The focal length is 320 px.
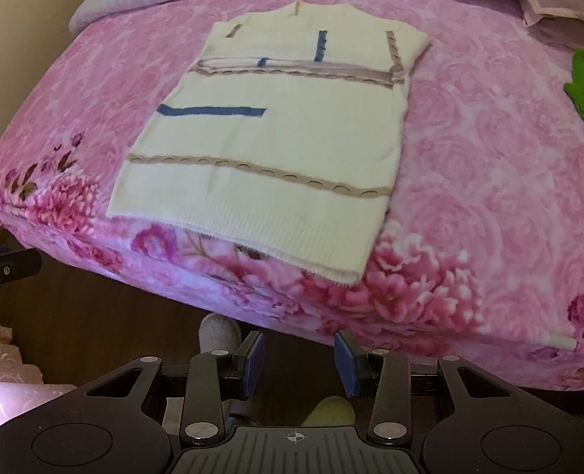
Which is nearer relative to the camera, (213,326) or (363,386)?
(363,386)

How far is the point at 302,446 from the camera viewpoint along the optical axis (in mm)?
51

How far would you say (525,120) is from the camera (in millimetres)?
434

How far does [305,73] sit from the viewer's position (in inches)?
20.97

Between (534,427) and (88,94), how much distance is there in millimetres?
978

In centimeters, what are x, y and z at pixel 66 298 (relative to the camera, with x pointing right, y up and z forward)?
(-93.3, -23.1, 107.0)

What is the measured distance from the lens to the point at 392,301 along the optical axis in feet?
1.211

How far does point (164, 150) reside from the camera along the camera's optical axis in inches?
20.10

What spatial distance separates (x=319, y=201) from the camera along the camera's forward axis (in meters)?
0.419

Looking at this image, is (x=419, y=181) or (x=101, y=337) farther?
(x=101, y=337)

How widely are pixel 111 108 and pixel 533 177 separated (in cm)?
85.3

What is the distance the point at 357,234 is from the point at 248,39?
504 mm

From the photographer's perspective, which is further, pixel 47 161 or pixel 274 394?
pixel 274 394

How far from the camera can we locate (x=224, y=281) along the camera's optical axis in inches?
19.08

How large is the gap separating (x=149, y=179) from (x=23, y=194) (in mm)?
426

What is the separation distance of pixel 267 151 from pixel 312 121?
3.42 inches

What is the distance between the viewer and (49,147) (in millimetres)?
623

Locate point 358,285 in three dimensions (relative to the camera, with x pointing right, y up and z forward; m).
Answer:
(0.081, -0.058, 0.382)

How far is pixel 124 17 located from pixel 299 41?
0.806m

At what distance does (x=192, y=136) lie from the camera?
1.672ft

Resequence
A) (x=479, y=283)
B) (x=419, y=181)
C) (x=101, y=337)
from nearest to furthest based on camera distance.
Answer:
(x=479, y=283) < (x=419, y=181) < (x=101, y=337)

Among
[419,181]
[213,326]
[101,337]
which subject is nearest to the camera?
[419,181]

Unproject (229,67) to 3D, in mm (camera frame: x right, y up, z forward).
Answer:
(-125, 345, 578)
